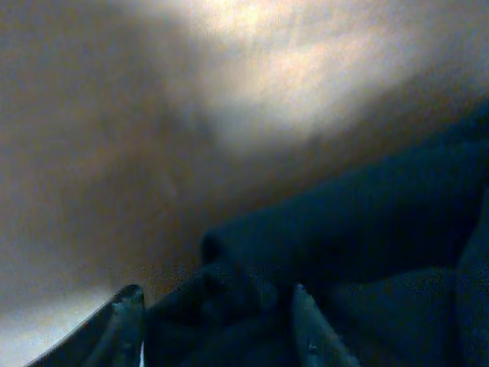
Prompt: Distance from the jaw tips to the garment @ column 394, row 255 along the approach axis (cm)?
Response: 2.4

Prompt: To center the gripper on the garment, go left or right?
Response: right

